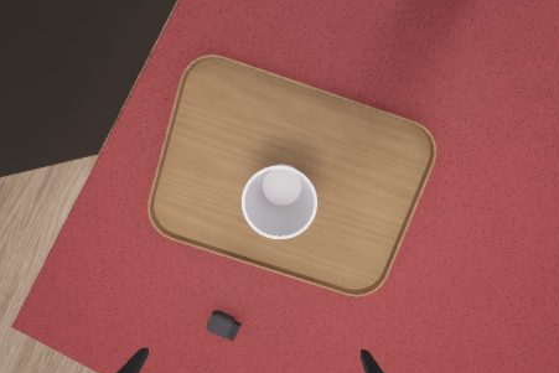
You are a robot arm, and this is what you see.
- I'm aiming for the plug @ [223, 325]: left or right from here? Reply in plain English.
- Relative to my fingers, the plug @ [223, 325] is on my left.
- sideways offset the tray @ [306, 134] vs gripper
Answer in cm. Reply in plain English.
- The left/right gap between the gripper fingers and the tray @ [306, 134] measures 4.0 cm right.
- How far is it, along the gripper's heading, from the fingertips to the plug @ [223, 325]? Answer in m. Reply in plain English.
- The along-axis distance from the fingertips to the plug @ [223, 325] works out to 0.308 m.
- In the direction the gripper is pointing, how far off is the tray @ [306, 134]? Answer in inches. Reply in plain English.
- To be level with the tray @ [306, 134], the gripper must still advance 12.5 in.
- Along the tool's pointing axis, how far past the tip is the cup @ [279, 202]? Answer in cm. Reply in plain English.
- Looking down the gripper's axis, the fingertips are behind the cup @ [279, 202] by 31.5 cm.
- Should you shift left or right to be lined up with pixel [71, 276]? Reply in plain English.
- Pixel [71, 276] lies to the gripper's left.
